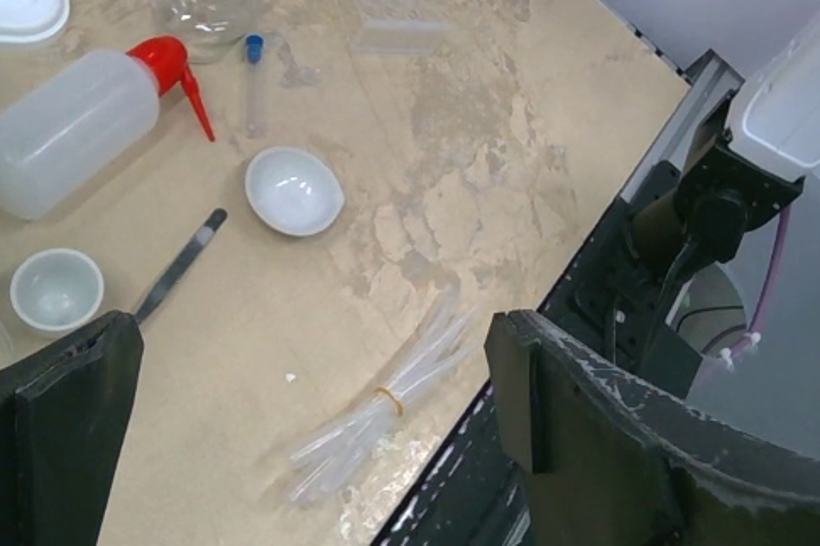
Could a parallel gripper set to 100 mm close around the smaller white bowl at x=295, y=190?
yes
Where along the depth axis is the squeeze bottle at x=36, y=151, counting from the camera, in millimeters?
388 mm
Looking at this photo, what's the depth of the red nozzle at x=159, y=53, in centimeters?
45.6 cm
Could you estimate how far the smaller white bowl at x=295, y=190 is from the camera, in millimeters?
482 mm
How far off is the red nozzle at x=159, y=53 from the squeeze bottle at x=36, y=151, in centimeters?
10.7 cm
